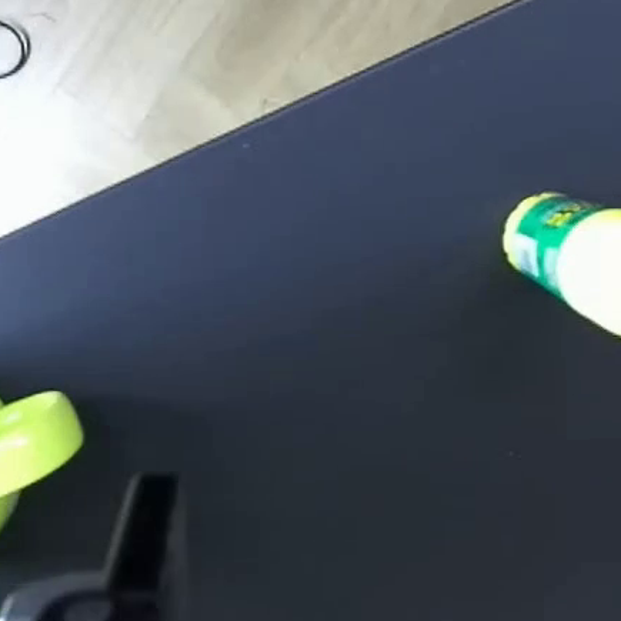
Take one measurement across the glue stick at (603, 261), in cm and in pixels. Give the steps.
True span ≈ 2.8 cm
Edges: (589, 318), (617, 209)
Apparent span = sqrt((617 - 589)^2 + (318 - 209)^2) = 113 px
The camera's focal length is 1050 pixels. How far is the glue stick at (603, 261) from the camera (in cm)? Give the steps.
Depth = focal length * true span / apparent span = 1050 * 2.8 / 113 = 26.0 cm
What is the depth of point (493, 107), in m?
0.360
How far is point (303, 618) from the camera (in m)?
0.409
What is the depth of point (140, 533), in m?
0.135
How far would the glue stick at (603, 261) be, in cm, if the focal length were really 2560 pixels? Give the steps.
Depth = focal length * true span / apparent span = 2560 * 2.8 / 113 = 63.4 cm
